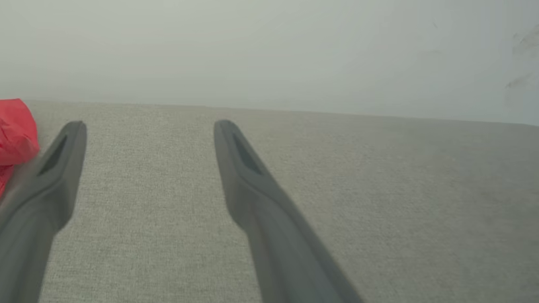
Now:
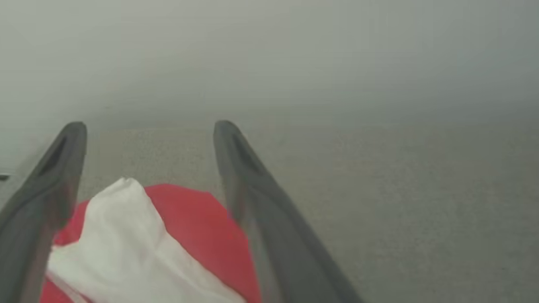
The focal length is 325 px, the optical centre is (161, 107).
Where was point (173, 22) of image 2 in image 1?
[41, 30]
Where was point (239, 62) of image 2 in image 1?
[86, 63]
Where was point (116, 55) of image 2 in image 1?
[0, 51]
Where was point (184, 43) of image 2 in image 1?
[48, 45]
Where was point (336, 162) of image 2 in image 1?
[120, 104]
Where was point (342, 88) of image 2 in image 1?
[155, 86]
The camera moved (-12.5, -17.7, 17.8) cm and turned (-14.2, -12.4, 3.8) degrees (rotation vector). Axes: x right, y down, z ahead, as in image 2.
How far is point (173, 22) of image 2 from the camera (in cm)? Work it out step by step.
In image 1: (41, 30)
Lens distortion: small
Corrected for the turn = (41, 30) rotated by (14.2, 12.4, -3.8) degrees = (102, -49)
Parallax in x = 102 - 173 = -71 px
Pixels from centre = 102 - 161 = -59 px
Depth = (focal length * move right - pixels from centre * move ahead) / parallax = (325 * (-12.5) - (-59) * 17.8) / (-71) = (-4062.5 - (-1050.2)) / (-71) = -3012.3 / (-71) = 42.4 cm
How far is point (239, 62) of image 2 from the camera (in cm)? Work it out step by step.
In image 1: (86, 63)
Lens distortion: small
Corrected for the turn = (86, 63) rotated by (14.2, 12.4, -3.8) degrees = (150, -18)
Parallax in x = 150 - 239 = -89 px
Pixels from centre = 150 - 161 = -11 px
Depth = (focal length * move right - pixels from centre * move ahead) / parallax = (325 * (-12.5) - (-11) * 17.8) / (-89) = (-4062.5 - (-195.8)) / (-89) = -3866.7 / (-89) = 43.4 cm
